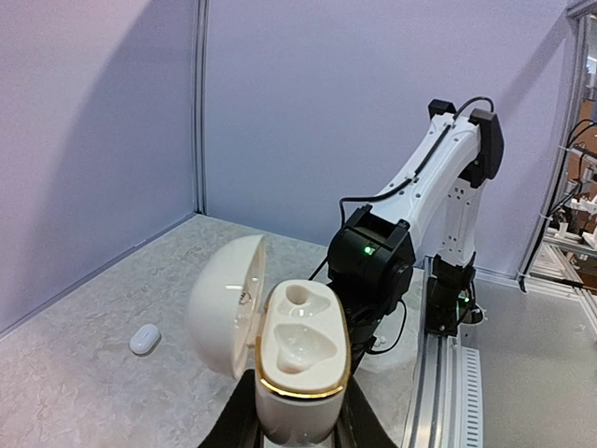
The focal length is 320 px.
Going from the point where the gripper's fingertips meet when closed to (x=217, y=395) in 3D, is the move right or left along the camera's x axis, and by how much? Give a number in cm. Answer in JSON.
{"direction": "left", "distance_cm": 11.7}

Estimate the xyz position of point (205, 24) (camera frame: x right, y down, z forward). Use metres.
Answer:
(-0.273, -0.590, 0.814)

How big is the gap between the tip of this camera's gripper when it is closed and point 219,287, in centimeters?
4.4

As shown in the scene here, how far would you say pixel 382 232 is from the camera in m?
0.303

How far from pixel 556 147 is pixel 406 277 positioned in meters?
0.652

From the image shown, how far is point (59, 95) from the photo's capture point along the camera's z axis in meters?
0.490

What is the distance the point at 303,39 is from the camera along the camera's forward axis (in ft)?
2.430

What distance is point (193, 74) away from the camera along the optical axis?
87.0cm

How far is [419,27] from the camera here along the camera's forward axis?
24.59 inches

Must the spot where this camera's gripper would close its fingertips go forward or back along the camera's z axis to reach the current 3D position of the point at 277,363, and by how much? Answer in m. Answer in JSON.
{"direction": "back", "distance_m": 0.026}

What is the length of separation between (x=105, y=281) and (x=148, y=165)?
0.335m

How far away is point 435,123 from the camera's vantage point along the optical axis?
358mm

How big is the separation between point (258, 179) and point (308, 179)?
6.23 inches

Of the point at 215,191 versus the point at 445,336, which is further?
the point at 215,191

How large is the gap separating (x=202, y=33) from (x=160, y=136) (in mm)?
345

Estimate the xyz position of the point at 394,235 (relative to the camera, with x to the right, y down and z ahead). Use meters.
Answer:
(0.093, 0.015, 0.290)

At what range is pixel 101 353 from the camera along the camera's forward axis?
17.66 inches

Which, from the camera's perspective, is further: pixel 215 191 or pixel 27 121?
pixel 215 191

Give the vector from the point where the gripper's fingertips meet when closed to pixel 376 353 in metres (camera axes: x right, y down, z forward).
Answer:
(0.141, 0.181, 0.420)

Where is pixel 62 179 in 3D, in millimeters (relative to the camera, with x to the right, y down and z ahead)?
(-498, -86, 552)

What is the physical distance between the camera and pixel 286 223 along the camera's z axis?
37.64 inches

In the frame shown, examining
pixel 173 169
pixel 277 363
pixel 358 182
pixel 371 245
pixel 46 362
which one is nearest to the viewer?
pixel 277 363

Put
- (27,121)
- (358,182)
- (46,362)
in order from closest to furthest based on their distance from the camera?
(46,362) < (27,121) < (358,182)

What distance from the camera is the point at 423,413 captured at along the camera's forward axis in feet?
1.296

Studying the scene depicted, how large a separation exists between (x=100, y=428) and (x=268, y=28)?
3.116 feet

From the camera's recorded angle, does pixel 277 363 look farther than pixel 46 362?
No

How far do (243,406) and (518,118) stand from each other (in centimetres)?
81.9
